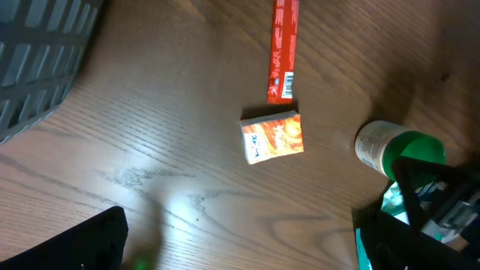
Prompt: Which side of the green lid do I nudge, right or left, so it ends up closer to the middle of the image?
Response: Right.

Prompt: Quick one, camera's view: which side of the green lid is closer to the gripper, right or left?
Response: Left.

